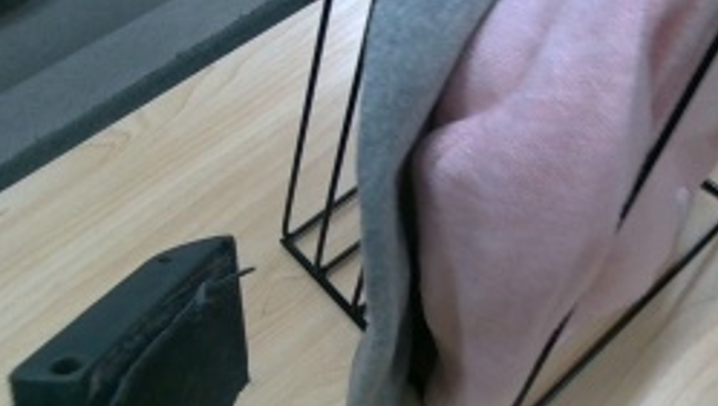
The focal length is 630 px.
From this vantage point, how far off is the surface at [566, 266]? 15.3 cm, roughly.
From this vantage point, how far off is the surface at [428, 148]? 16.8 cm, roughly.
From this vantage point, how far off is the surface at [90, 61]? 146.1 cm, roughly.
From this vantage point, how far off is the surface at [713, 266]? 29.1 cm, roughly.
